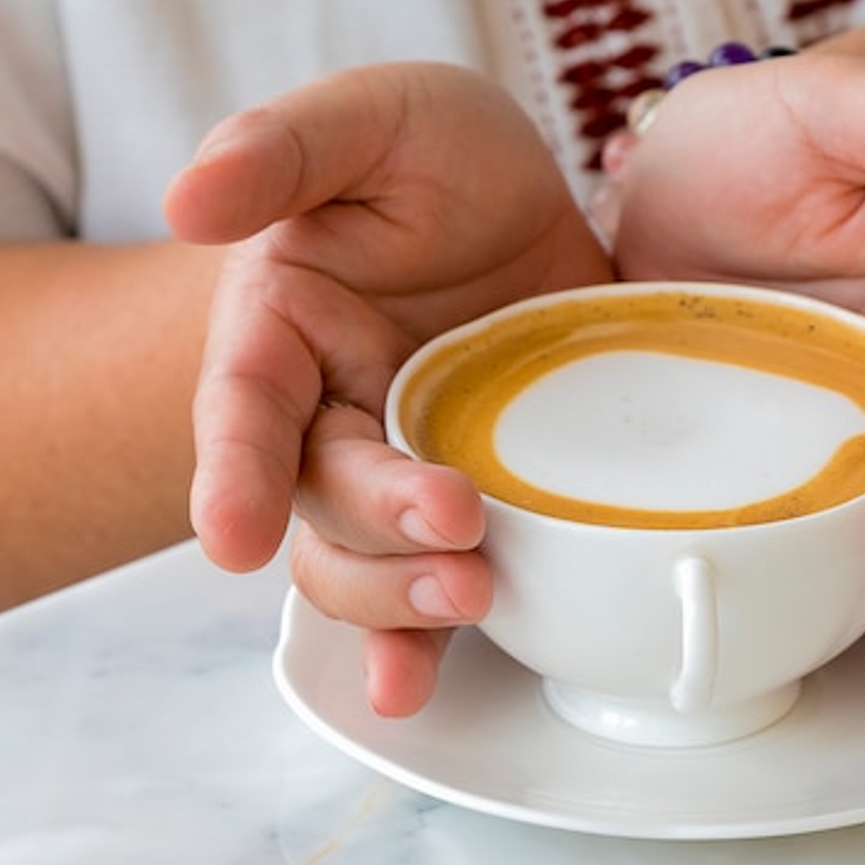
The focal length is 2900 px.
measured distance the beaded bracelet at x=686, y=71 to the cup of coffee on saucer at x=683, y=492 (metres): 0.245
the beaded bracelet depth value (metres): 0.744
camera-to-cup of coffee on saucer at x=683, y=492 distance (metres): 0.526
